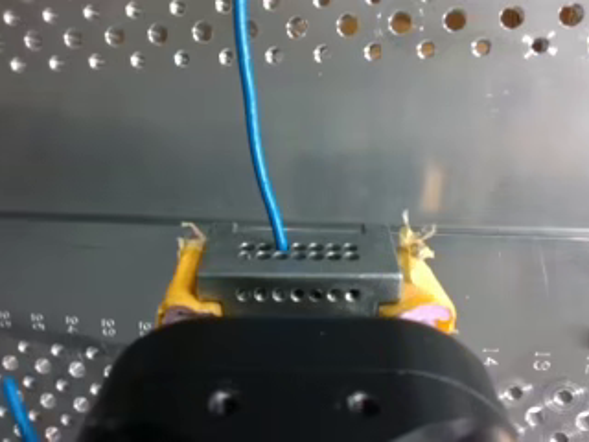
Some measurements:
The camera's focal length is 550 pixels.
Prompt: What's the range from the camera to point <288, 197>? I need it in millimetres. No need to be exact. Leave out the unit.
Response: 237

Prompt: Give me the depth of the grey connector at <295, 271>. I need it in millimetres. No need to be exact. Leave out the unit.
Response: 117

Prompt: Looking at this photo, what's the depth of point <218, 179>? I need it in millimetres. No need to be exact. Leave out the unit.
Response: 243

Prompt: How far away from the viewer does point <124, 190> sit? I need it in millimetres. No need to be exact. Leave out the unit.
Response: 254

